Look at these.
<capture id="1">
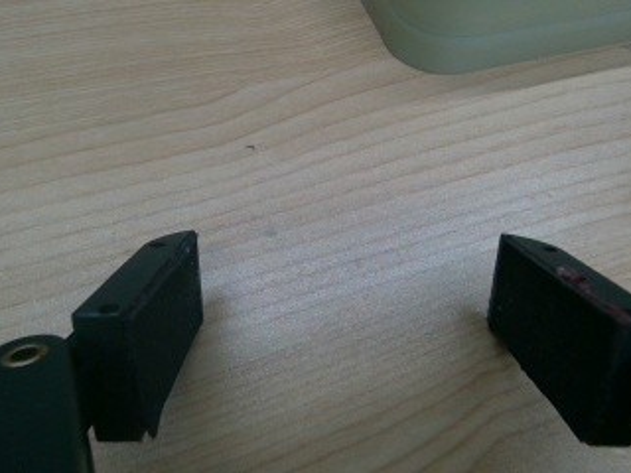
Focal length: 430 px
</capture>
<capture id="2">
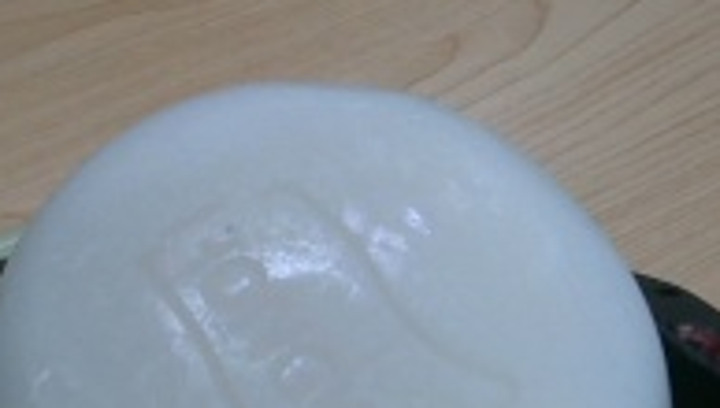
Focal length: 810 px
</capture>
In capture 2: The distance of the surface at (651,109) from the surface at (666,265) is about 5.1 cm.
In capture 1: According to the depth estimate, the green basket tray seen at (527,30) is 13.9 cm from the camera.
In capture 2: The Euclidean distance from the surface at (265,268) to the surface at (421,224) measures 1.5 cm.
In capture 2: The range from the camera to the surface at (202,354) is 6.6 cm.
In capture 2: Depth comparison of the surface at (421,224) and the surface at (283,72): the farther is the surface at (283,72).
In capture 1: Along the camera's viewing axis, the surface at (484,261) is 11.4 cm out.
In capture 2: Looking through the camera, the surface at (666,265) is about 22.0 cm away.
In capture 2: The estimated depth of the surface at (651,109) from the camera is 24.8 cm.
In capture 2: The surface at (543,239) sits 7.6 cm from the camera.
